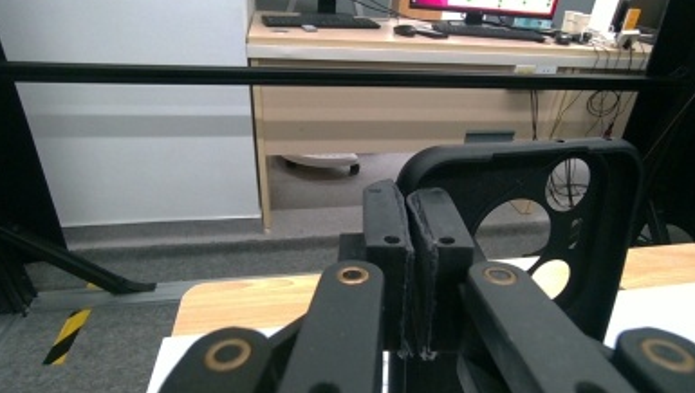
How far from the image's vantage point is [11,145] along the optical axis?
3.354 ft

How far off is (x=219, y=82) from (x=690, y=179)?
5.183 ft

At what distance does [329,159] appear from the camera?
192.8 centimetres

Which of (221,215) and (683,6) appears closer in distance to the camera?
(683,6)

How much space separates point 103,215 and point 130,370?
24.50 inches

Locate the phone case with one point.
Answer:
[623, 237]

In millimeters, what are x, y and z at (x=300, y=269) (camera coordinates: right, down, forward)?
(-166, 260, 1409)

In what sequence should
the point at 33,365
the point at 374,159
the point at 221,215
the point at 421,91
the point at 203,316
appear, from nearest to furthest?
the point at 203,316 → the point at 33,365 → the point at 421,91 → the point at 221,215 → the point at 374,159

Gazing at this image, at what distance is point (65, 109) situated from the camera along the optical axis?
1.227 metres

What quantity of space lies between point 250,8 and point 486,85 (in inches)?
32.75

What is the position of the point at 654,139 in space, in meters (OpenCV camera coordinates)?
(1.045, -0.193, 1.280)

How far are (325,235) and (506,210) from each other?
2.845 ft

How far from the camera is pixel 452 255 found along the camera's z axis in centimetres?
7.6

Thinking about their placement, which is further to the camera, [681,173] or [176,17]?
[681,173]

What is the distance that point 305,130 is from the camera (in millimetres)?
1439

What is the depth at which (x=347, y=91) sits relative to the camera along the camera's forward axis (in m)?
1.384

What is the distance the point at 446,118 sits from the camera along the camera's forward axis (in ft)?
4.905

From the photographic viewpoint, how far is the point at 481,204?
12.1 centimetres
